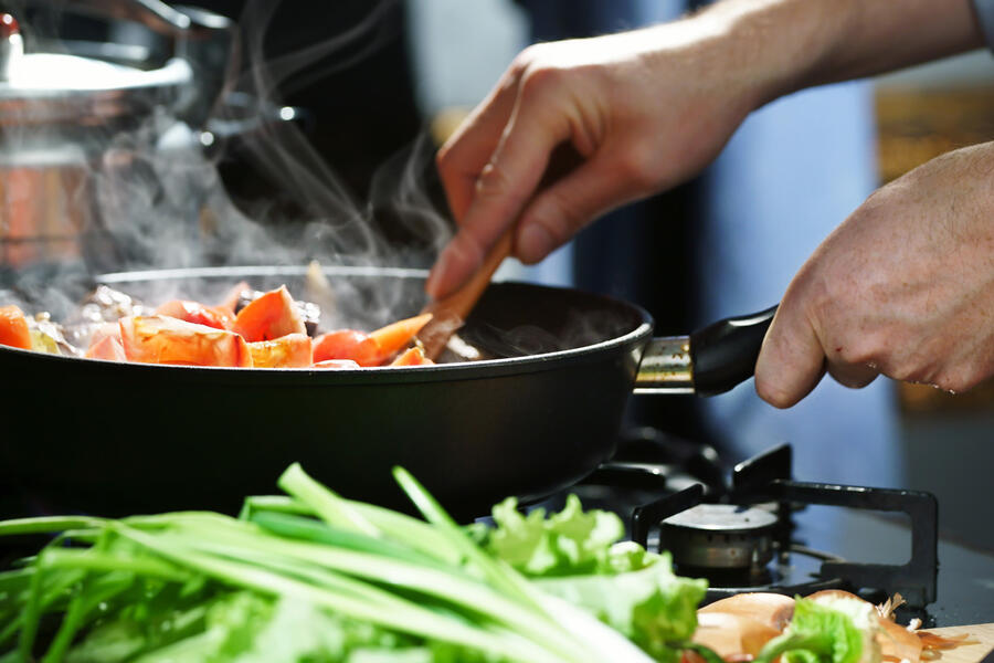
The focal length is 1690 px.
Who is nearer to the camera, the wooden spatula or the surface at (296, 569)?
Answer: the surface at (296, 569)
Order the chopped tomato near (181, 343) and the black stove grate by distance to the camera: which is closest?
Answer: the chopped tomato
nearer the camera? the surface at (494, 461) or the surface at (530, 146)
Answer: the surface at (494, 461)
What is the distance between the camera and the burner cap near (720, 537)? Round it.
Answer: 78 centimeters
